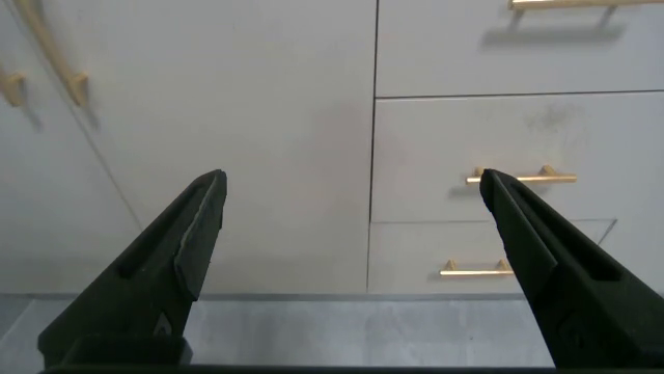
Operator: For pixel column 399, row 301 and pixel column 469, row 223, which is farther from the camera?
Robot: Pixel column 399, row 301.
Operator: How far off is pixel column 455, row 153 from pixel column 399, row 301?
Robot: 0.412 meters.
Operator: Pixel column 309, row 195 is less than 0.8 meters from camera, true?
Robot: Yes.
